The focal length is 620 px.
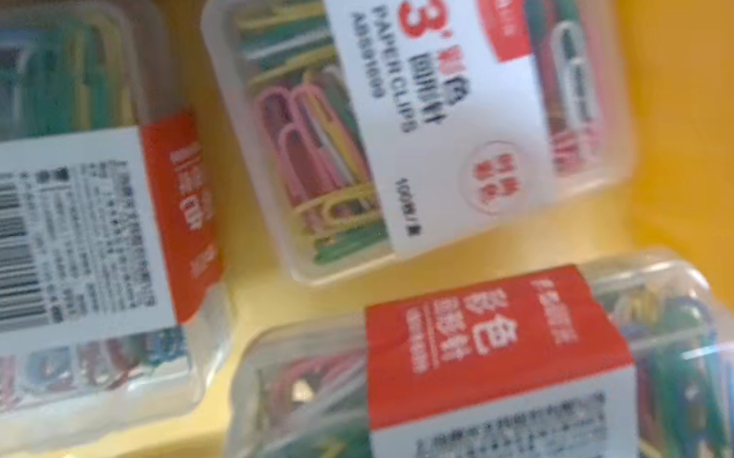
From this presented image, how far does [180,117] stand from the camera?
0.116 meters

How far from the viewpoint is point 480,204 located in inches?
4.36

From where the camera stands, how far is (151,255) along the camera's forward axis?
4.41 inches

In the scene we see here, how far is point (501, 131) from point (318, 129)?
1.23 inches

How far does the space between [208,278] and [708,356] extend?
0.279 ft

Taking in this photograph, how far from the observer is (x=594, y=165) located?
0.362 feet

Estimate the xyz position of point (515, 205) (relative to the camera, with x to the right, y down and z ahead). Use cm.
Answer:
(2.7, -0.4, 11.1)

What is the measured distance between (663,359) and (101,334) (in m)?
0.088

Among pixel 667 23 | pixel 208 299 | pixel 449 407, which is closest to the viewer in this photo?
pixel 449 407

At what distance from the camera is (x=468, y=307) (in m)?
0.086

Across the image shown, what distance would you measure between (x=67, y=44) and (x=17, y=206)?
0.024 metres

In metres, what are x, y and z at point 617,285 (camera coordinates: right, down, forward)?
(0.035, 0.008, 0.084)

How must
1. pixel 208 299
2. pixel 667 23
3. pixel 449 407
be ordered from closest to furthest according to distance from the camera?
1. pixel 449 407
2. pixel 667 23
3. pixel 208 299

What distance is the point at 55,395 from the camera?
124 mm

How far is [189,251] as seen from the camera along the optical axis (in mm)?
116

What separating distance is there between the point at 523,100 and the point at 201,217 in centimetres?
6.0

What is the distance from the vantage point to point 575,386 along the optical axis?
0.074m

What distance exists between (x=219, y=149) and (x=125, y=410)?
4.6cm

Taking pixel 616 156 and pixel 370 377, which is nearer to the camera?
pixel 370 377

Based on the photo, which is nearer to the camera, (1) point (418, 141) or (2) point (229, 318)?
(1) point (418, 141)

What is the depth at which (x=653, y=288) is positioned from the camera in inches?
3.23

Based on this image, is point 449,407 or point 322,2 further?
point 322,2

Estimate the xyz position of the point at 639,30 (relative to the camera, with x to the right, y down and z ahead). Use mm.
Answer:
(50, -34, 105)
